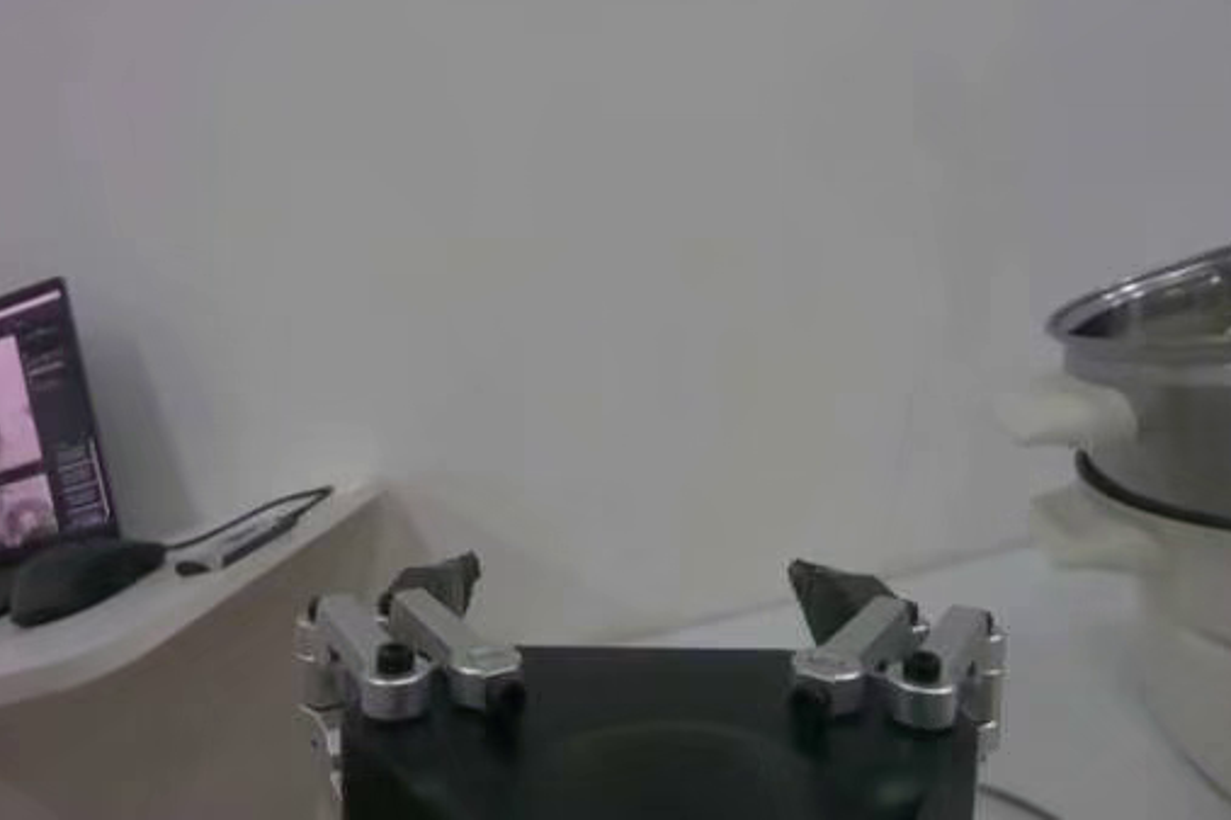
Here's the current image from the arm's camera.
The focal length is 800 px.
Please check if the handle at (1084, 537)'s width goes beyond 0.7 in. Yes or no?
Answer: yes
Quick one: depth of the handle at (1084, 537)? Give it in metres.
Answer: approx. 0.366 m
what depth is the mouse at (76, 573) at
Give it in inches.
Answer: approx. 20.6 in
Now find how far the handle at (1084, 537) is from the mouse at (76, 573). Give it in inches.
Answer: approx. 23.5 in
